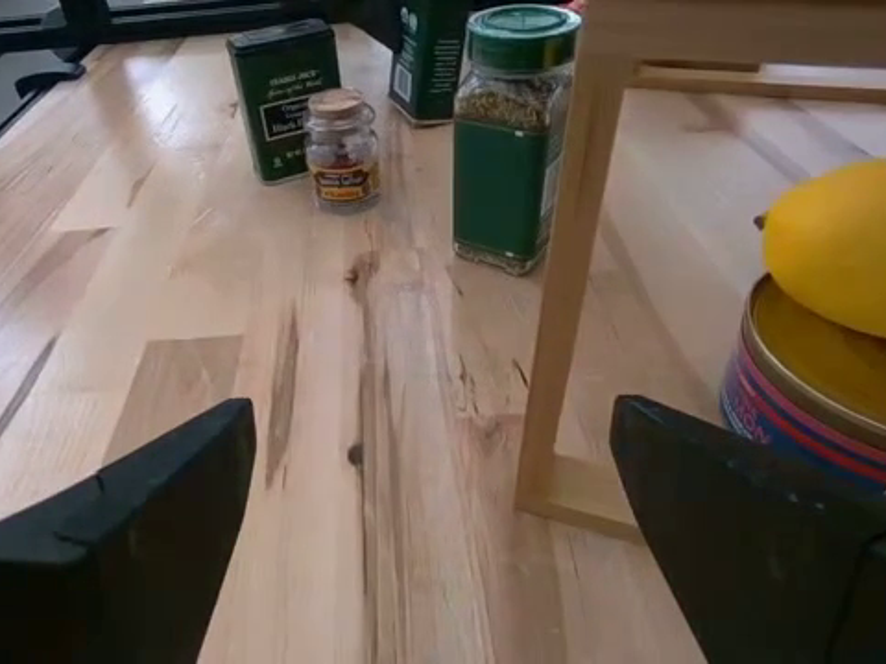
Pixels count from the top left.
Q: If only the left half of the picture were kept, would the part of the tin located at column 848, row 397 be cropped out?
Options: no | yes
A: yes
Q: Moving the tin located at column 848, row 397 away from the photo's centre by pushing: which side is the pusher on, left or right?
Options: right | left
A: left
